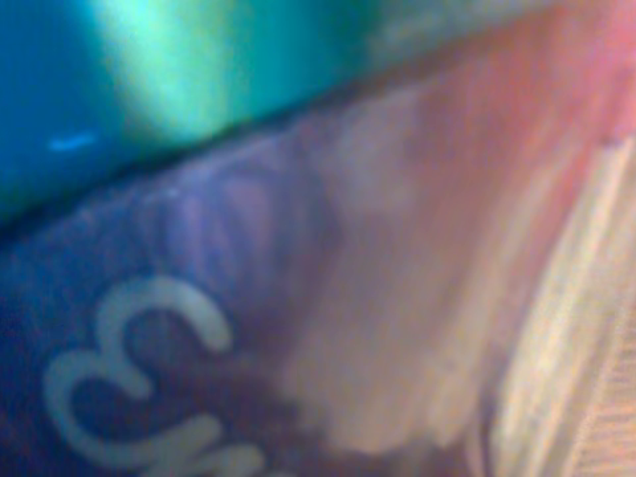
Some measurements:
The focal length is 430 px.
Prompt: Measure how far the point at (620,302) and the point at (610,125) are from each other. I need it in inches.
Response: 1.7in

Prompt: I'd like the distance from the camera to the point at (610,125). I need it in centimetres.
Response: 8.5cm

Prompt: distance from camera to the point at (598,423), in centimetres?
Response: 11.2cm

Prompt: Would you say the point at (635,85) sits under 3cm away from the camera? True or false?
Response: False

